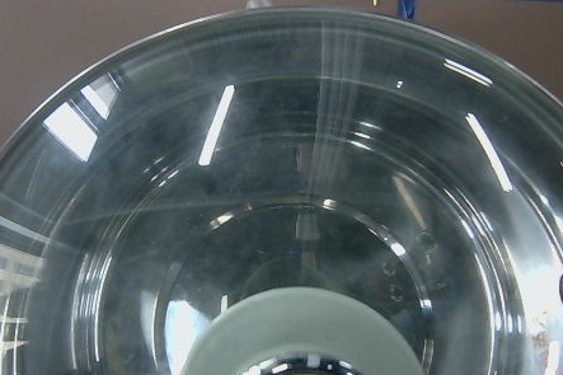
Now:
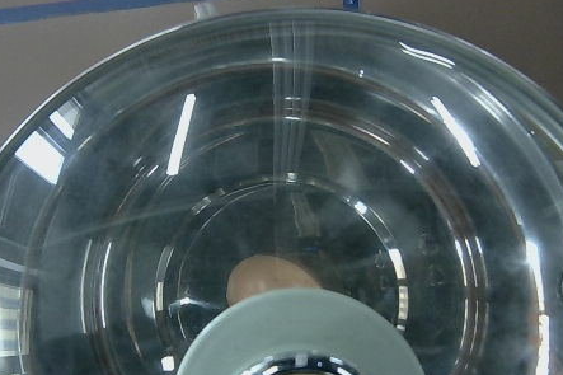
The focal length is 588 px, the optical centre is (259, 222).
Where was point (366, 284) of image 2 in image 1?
hidden
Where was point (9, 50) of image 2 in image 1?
[23, 17]
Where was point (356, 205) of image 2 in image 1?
[395, 242]
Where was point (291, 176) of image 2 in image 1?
[329, 202]
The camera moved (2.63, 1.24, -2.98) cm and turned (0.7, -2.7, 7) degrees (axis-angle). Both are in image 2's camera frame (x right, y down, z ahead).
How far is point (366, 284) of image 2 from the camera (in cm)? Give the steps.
Match in image 1: hidden, so can't triangulate
Estimated depth: about 29.5 cm
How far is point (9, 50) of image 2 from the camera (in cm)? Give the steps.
Match in image 1: (23, 17)
Lens distortion: small
Corrected for the turn = (23, 17) rotated by (-0.7, 2.7, -7) degrees = (33, 57)
Parallax in x = 33 - 9 = 24 px
Pixels from centre = 33 - 259 = -226 px
Depth = (focal length * move right - pixels from centre * move ahead) / parallax = (588 * 2.63 - (-226) * (-2.98)) / 24 = (1546.44 - 673.48) / 24 = 872.96 / 24 = 36.4 cm
